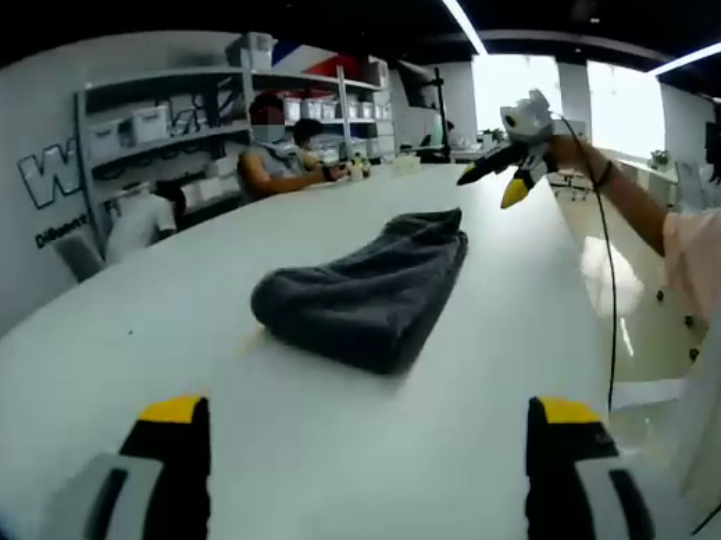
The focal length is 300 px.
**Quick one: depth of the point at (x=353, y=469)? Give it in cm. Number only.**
16.9

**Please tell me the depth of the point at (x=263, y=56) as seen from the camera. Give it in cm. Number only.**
218.0

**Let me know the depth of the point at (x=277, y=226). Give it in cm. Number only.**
75.3

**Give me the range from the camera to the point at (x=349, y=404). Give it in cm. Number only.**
22.7

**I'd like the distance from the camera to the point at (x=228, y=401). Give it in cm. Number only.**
23.6

